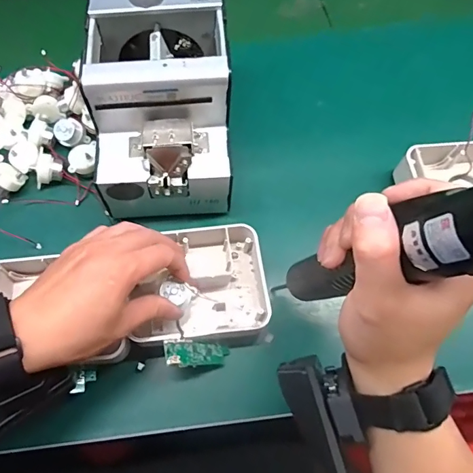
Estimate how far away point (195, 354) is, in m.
0.37
